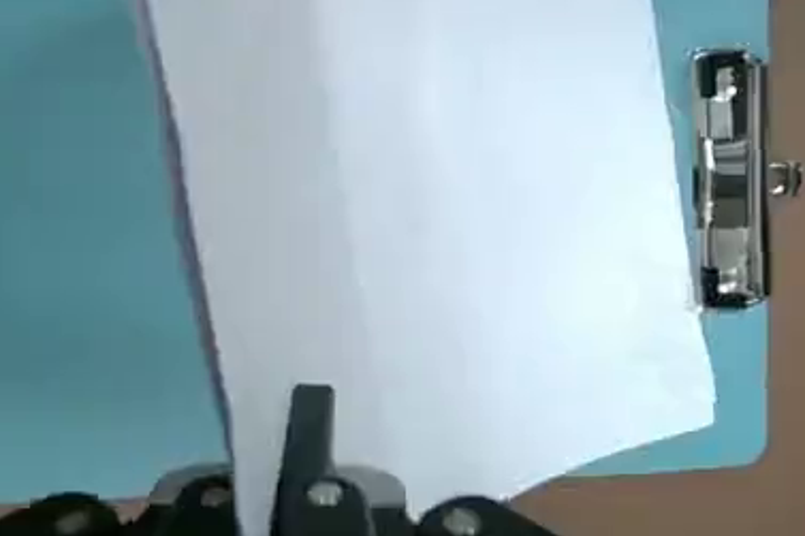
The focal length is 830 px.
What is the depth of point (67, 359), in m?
0.301
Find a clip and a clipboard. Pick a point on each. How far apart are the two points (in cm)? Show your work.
Clip: at (731, 182), depth ≈ 30.8 cm
Clipboard: at (39, 169), depth ≈ 29.7 cm
Difference across the image ≈ 25.4 cm
Depth difference = 30.8 - 29.7 = 1.1 cm
Total distance = sqrt(difference across the image^2 + depth difference^2) = sqrt(25.4^2 + 1.1^2) = 25.4 cm
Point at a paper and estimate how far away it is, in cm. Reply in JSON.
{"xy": [466, 214], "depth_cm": 29.4}
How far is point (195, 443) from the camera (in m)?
0.305
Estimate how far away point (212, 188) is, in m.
0.120
